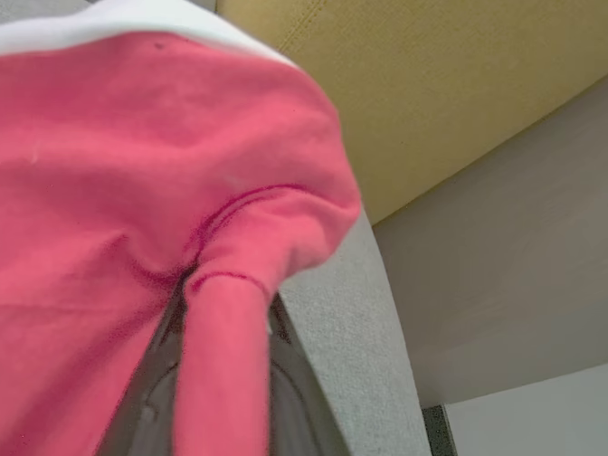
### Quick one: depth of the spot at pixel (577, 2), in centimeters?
39.8

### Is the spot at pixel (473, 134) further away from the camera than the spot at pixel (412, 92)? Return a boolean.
true

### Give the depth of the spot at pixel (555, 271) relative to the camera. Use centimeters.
48.0

